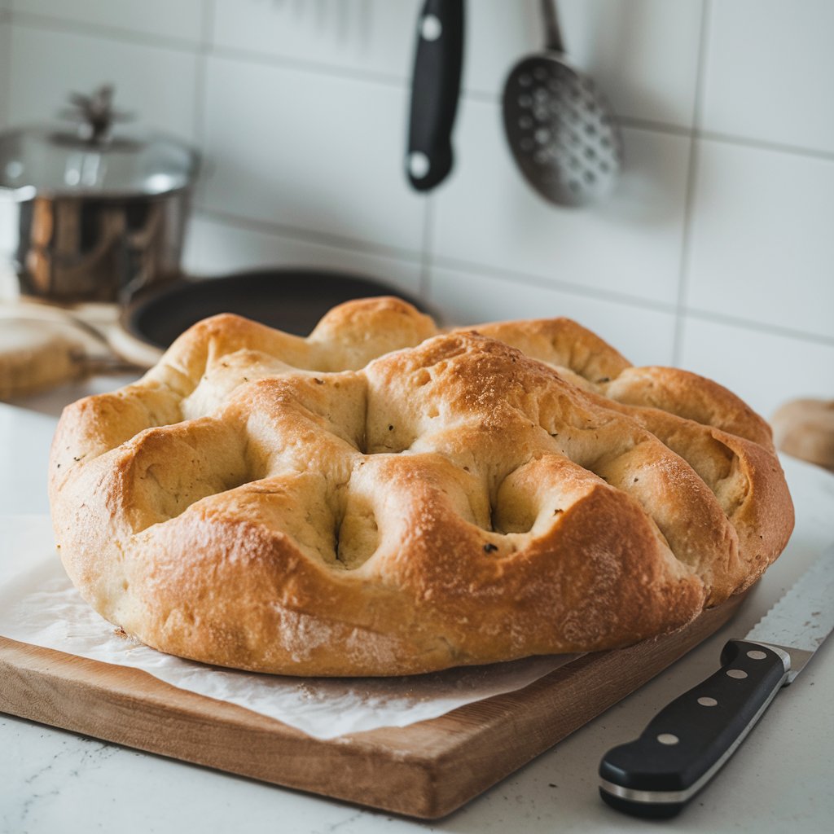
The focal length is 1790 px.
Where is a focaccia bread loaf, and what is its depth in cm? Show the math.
Pixel: (410, 493)
Opposite edges: (54, 498), (785, 493)
Apparent size = √((785 - 54)² + (498 - 493)²) = 731 px
Physical size ≈ 29.0 cm
Depth = focal length · physical size / apparent size = 1790 · 29.0 / 731 = 71.0 cm
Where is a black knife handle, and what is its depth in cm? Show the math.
Pixel: (693, 733)
Opposite edges: (616, 808), (783, 651)
Apparent size = √((783 - 616)² + (808 - 651)²) = 229 px
Physical size ≈ 8.6 cm
Depth = focal length · physical size / apparent size = 1790 · 8.6 / 229 = 67.2 cm
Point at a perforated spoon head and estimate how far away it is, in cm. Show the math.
Pixel: (560, 130)
Opposite edges: (527, 59), (594, 202)
Apparent size = √((594 - 527)² + (202 - 59)²) = 158 px
Physical size ≈ 9.9 cm
Depth = focal length · physical size / apparent size = 1790 · 9.9 / 158 = 112.2 cm
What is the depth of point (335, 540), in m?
0.71
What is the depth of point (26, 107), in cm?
141.8
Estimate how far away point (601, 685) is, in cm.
70.4
